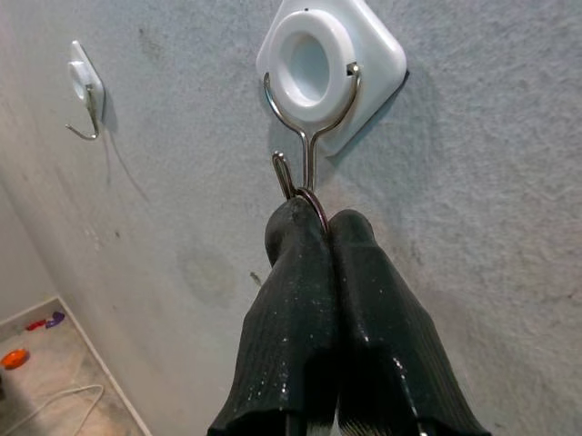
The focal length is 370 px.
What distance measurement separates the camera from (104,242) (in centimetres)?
46.8

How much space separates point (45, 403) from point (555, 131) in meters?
1.478

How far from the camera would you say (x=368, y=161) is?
0.113m

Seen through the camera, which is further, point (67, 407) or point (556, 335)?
point (67, 407)

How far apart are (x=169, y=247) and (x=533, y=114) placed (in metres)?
0.253

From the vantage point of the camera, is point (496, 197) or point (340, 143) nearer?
point (496, 197)

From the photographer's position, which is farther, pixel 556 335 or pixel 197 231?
pixel 197 231

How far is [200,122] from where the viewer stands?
180 millimetres

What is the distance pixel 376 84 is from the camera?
0.095m

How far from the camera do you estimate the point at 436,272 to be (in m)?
0.111

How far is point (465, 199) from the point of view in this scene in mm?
97

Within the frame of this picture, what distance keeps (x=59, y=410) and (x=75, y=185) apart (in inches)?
39.65

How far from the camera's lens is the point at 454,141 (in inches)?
3.66

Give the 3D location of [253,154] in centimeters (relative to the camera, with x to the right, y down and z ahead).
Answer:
(-1.7, -2.5, 15.7)

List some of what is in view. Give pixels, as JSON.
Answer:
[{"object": "metal key ring", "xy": [309, 197]}]

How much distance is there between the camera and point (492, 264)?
0.320ft

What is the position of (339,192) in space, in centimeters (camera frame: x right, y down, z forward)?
(1.6, -0.7, 12.7)

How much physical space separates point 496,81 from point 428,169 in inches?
1.08
